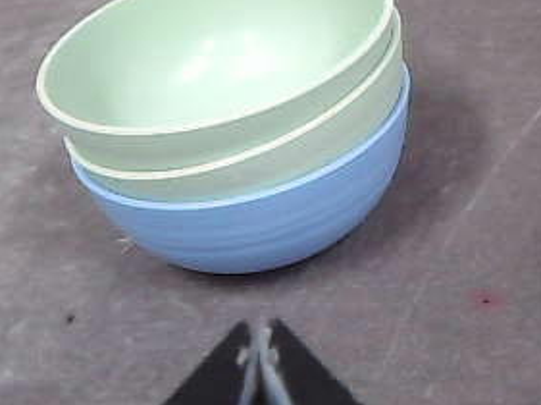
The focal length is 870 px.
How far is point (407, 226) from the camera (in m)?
0.343
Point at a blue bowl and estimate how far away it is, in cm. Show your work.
Position in the image: (268, 228)
Endpoints: (124, 231), (399, 151)
Size in the image = √((399 - 124)² + (231 - 151)²) = 286 px
True size ≈ 10.4 cm
Distance = focal length · true size / size in the image = 870 · 10.4 / 286 = 31.6 cm
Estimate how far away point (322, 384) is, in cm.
10.8
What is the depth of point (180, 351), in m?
0.312
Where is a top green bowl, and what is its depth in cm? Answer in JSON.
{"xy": [220, 54], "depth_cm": 38.5}
